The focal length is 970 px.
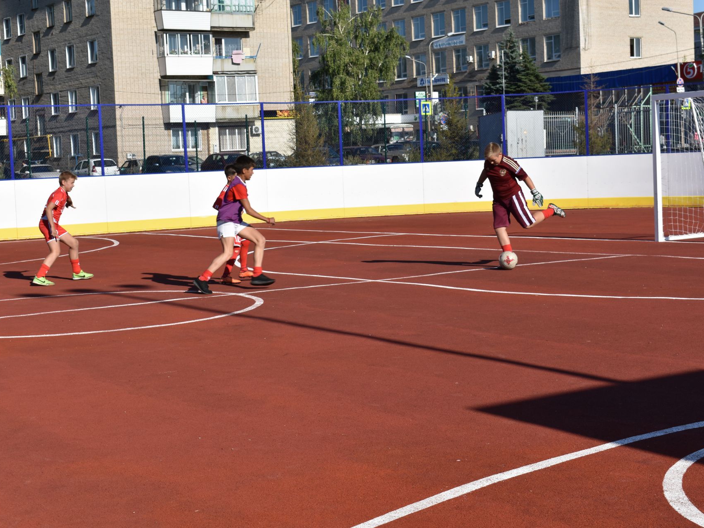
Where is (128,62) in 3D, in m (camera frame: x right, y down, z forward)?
(-13.75, -12.42, 59.61)

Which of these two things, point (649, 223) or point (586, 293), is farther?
point (649, 223)

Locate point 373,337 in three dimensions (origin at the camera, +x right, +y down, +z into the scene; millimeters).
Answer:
(216, 728, 9596)

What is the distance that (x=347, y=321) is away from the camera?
1060 cm

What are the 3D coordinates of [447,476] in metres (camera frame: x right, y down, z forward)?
(0.53, 1.18, 5.38)

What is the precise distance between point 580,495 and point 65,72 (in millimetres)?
64285

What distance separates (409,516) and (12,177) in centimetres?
2164

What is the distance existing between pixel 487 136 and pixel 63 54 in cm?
4353

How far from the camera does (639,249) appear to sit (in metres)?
17.0

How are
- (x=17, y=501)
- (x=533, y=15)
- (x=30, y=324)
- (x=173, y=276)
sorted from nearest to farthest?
(x=17, y=501) → (x=30, y=324) → (x=173, y=276) → (x=533, y=15)

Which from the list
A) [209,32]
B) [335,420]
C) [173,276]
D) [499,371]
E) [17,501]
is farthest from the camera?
[209,32]

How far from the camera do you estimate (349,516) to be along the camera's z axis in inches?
190

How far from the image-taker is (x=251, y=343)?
373 inches

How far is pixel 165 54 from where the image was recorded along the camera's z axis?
6028 cm

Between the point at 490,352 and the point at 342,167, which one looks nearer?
the point at 490,352

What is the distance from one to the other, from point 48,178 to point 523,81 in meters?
50.6

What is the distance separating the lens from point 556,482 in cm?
520

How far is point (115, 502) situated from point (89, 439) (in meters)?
1.31

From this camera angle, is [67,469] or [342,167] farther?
[342,167]

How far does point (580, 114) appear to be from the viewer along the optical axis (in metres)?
28.8

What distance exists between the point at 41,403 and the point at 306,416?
2.12m

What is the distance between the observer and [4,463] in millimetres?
5869

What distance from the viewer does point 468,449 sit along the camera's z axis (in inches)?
231
